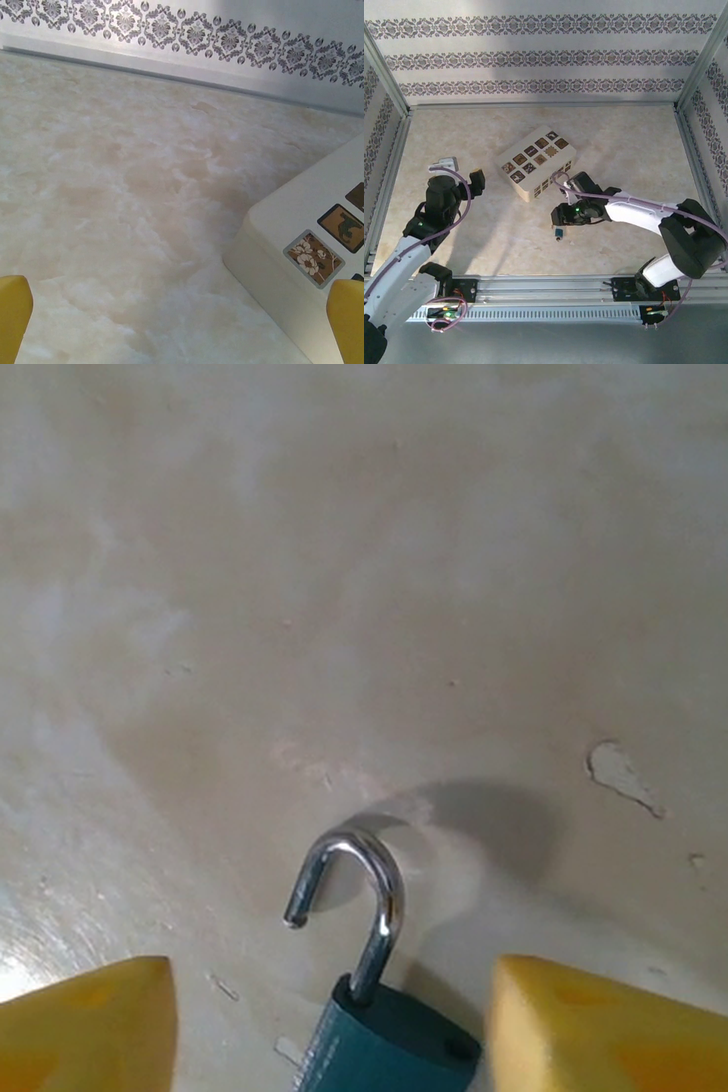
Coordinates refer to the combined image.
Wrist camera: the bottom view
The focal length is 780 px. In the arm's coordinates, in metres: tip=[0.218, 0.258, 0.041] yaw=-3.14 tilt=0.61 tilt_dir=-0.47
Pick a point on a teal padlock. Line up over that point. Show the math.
Teal padlock: at (387, 1069)
Spot straight below the gripper: (438, 898)
Offset right in the picture ≈ -0.003 m
Offset up in the picture ≈ -0.024 m
Picture right, in the arm's axes = (cos(yaw), sin(yaw)) = (cos(-3.14), sin(-3.14)) = (-1.000, -0.002)
Picture up, in the arm's axes = (-sin(yaw), cos(yaw)) = (0.002, -1.000)
Move = offset right * picture right + offset up * picture up = -0.003 * (-1.000, -0.002) + (-0.024) * (0.002, -1.000) = (0.003, 0.024) m
Target = tip + move = (0.218, 0.258) + (0.003, 0.024) = (0.221, 0.282) m
Distance to move = sqrt(0.003^2 + 0.024^2) = 0.024 m
Lined up already (within 0.02 m)? 0.024 >= 0.02, so no
